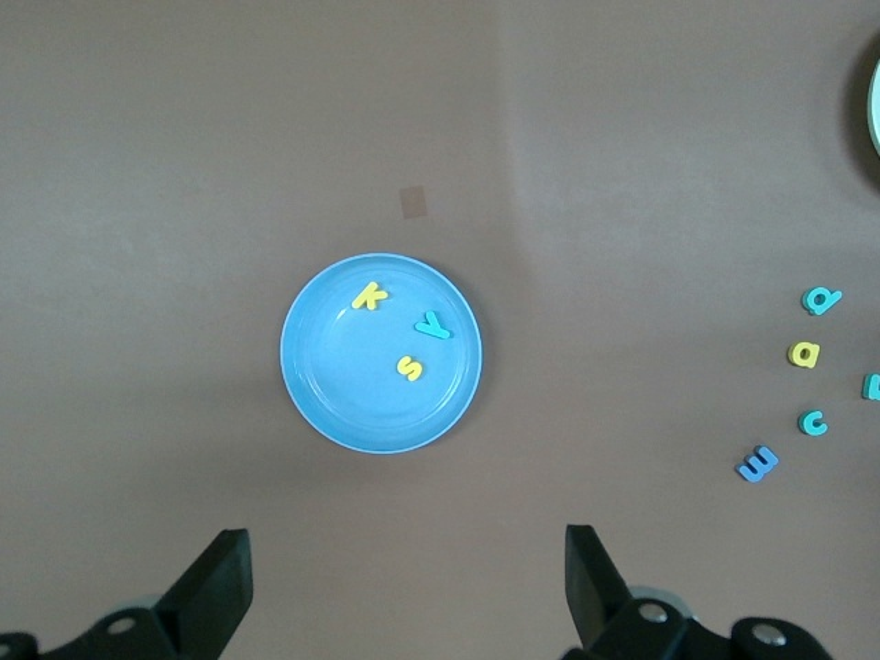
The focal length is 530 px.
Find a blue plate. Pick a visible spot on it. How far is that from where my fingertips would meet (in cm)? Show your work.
Where the fingertips would meet: pixel (410, 537), depth ≈ 16.4 cm
Blue plate: pixel (382, 377), depth ≈ 54.1 cm
Forward = object depth - fingertip depth = 54.1 - 16.4 = 37.7 cm
Right of the fingertips ≈ -5.2 cm
Down from the fingertips ≈ -2.0 cm
Straight-line distance = sqrt(forward^2 + right^2 + down^2) = sqrt(37.7^2 + (-5.2)^2 + (-2.0)^2) = 38.1 cm
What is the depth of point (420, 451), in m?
0.554
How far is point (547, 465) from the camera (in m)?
0.552
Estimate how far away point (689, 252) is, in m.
0.526
